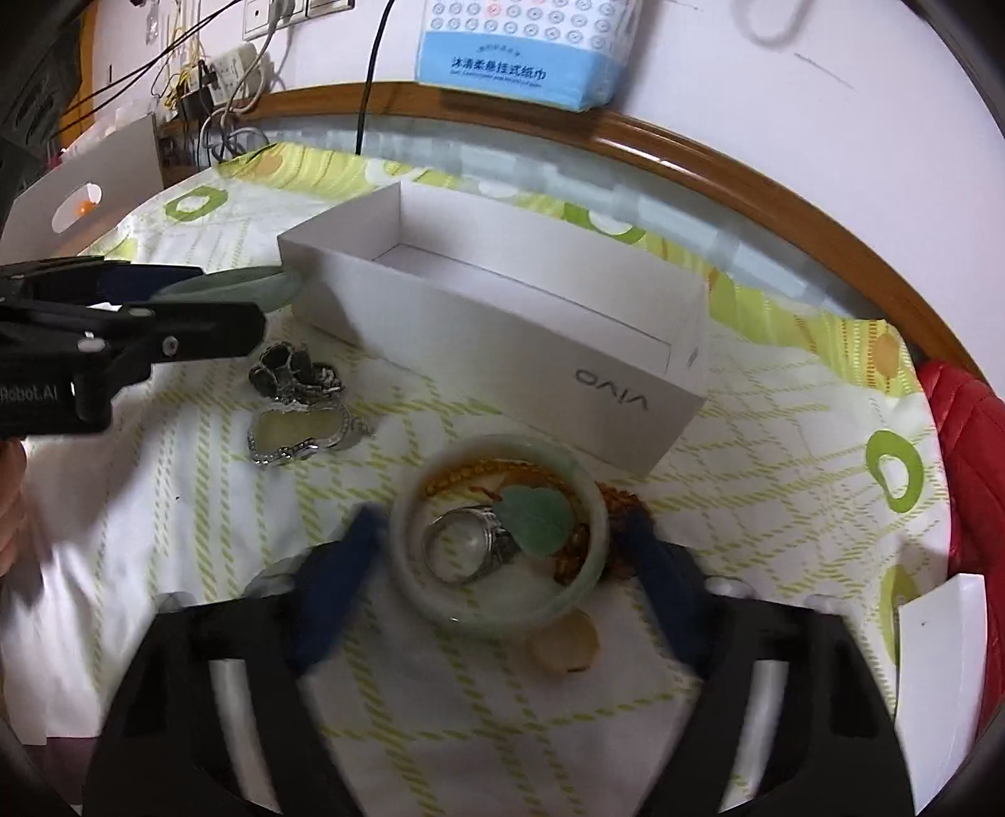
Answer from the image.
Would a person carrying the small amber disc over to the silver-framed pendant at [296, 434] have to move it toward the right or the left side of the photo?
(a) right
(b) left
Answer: b
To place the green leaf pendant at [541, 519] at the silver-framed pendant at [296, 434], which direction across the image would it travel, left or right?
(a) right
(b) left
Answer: b
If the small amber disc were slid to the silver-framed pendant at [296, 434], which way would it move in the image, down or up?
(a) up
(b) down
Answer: a
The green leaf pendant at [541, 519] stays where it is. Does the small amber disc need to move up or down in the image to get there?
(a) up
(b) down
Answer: a
